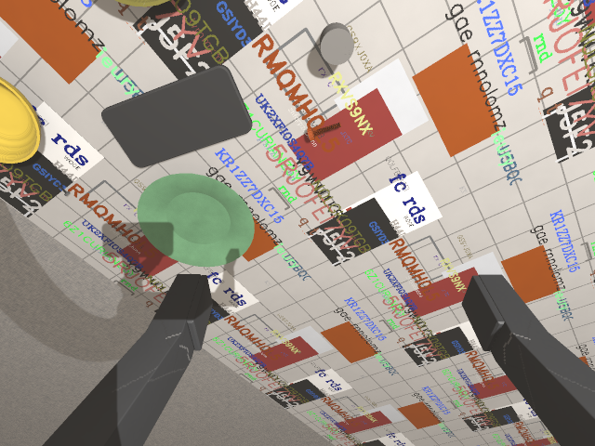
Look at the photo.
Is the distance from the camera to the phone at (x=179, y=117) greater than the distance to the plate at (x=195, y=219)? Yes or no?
no
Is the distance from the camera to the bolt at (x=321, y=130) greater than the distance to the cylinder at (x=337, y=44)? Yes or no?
yes
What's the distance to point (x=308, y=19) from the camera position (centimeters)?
34.7cm
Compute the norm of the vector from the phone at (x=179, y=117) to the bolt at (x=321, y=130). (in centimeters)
15.6cm
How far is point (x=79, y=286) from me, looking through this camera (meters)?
1.496m
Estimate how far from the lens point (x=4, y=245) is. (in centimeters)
137.5cm
